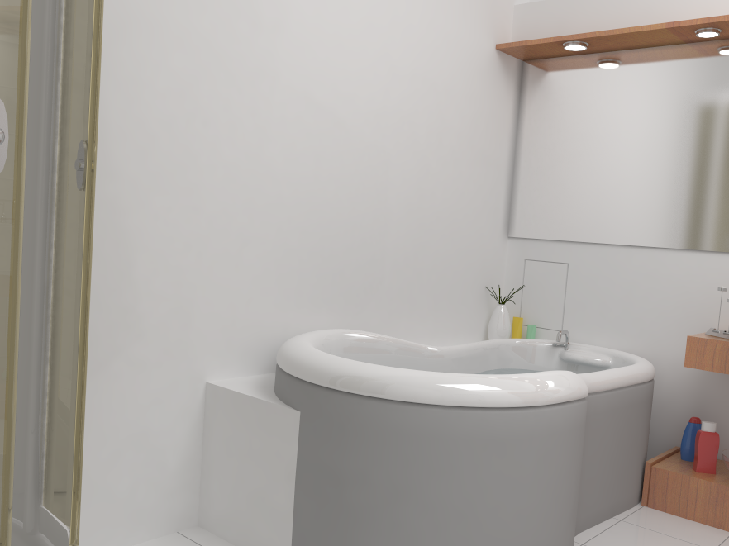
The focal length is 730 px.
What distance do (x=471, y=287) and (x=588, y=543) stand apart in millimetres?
1361

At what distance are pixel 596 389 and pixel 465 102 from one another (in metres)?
1.46

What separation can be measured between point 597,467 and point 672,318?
909mm

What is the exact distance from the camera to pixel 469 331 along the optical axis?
3.56 metres

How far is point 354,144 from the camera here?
283cm

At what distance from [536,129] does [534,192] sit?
31 cm

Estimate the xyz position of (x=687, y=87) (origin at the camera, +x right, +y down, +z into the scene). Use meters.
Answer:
(1.39, -0.80, 3.17)

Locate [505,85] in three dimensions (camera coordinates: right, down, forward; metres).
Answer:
(0.69, -0.92, 3.60)

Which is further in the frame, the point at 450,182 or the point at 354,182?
the point at 450,182

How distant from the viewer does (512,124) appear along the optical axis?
368 centimetres

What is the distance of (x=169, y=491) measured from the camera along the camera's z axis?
2342 millimetres

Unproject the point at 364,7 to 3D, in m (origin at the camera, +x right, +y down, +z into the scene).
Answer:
(0.00, -1.01, 2.80)

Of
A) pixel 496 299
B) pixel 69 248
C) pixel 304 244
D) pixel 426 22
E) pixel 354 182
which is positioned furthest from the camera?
pixel 496 299

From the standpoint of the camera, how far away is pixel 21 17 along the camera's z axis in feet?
3.59

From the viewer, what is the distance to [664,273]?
3237 millimetres

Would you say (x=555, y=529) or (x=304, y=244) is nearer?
(x=555, y=529)

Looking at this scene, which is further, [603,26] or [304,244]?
[603,26]

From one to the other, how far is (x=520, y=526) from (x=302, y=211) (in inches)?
51.4

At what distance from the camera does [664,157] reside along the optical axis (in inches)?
127

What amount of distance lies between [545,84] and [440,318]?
4.21 feet

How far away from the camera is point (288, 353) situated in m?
2.24

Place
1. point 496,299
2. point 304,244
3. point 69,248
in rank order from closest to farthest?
point 69,248, point 304,244, point 496,299

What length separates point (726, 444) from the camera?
3.06 meters
